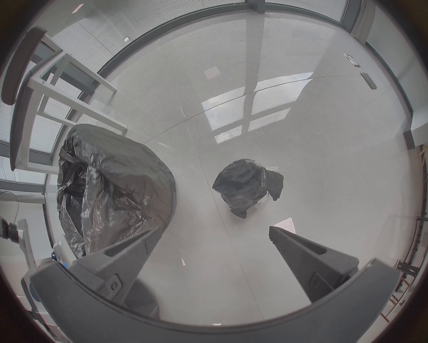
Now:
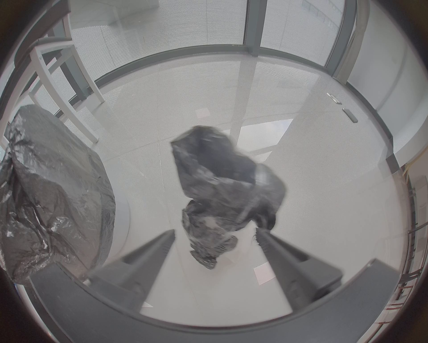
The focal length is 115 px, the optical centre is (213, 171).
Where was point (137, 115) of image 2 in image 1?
[156, 98]
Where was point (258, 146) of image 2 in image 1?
[271, 116]
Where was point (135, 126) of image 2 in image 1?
[159, 109]
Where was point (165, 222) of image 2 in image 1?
[204, 183]
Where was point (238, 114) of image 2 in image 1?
[252, 85]
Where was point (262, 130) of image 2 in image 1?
[275, 100]
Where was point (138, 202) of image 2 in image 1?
[180, 172]
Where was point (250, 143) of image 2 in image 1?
[264, 114]
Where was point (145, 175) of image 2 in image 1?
[182, 151]
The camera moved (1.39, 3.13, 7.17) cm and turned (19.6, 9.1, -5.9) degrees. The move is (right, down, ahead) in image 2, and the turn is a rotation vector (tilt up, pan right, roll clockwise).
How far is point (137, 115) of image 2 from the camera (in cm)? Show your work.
Match in image 1: (156, 98)
Lens distortion: too large to triangulate
Depth ≈ 34.6 cm
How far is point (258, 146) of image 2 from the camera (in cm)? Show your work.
Match in image 1: (271, 116)
Lens distortion: too large to triangulate
Depth ≈ 27.8 cm
